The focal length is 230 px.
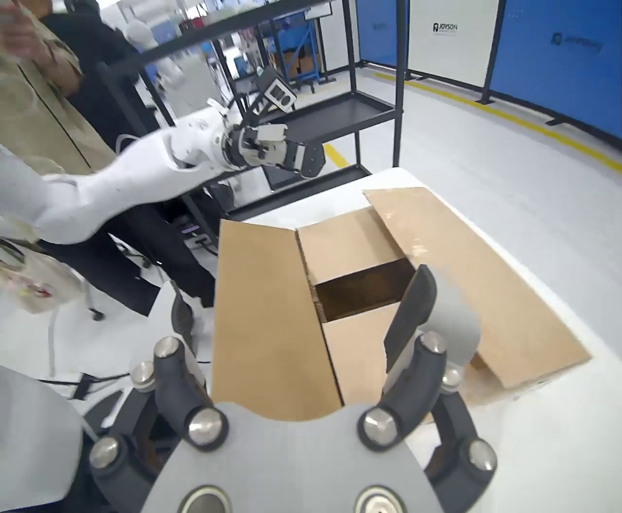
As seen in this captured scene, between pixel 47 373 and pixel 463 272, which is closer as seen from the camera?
pixel 463 272

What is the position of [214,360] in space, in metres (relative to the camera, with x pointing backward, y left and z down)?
(-0.207, 0.079, 0.090)

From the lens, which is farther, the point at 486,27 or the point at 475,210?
the point at 486,27

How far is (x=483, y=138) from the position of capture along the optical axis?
1.755 m

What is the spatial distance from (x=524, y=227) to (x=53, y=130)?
75.63 inches

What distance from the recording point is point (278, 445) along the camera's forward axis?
0.055m

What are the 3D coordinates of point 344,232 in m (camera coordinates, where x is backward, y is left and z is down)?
(-0.375, -0.065, -0.038)

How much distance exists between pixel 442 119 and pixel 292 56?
6.592 feet

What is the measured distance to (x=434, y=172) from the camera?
1605 mm

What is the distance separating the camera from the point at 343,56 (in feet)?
10.808

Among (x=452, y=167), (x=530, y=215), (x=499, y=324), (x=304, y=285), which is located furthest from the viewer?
(x=452, y=167)

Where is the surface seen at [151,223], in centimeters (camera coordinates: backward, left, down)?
(-82.4, 53.8, -12.1)

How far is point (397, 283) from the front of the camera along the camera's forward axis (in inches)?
14.58

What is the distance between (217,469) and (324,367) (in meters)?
0.206

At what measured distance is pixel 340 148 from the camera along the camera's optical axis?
209.3cm

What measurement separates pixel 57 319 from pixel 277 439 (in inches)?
85.95

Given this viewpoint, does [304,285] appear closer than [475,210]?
Yes

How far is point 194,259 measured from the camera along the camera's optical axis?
1.033m

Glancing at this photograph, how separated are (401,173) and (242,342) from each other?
2.255ft

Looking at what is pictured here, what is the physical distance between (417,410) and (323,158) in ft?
1.321

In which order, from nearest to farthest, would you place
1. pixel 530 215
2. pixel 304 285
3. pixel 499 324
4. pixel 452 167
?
1. pixel 499 324
2. pixel 304 285
3. pixel 530 215
4. pixel 452 167

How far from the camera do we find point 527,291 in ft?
0.800

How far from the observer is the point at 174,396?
65mm
